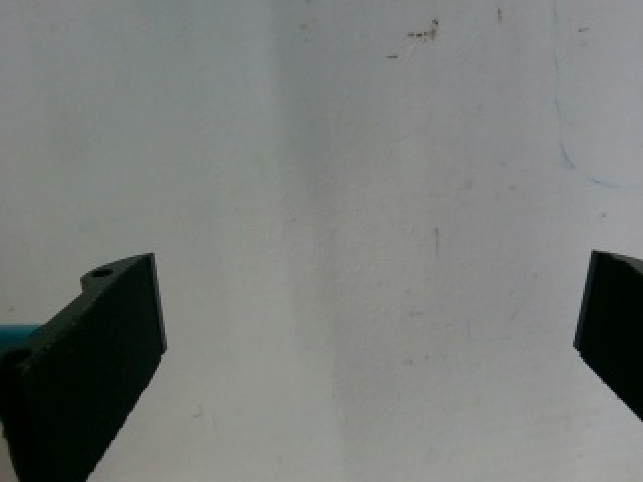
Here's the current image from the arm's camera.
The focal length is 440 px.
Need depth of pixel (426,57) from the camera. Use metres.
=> 0.198 metres.
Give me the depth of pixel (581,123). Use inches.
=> 8.2 inches.
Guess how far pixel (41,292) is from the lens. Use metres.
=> 0.218 metres.
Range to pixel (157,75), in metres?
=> 0.197 metres.
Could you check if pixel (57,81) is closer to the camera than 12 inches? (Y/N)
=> Y.
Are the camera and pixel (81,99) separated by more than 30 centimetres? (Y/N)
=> N.
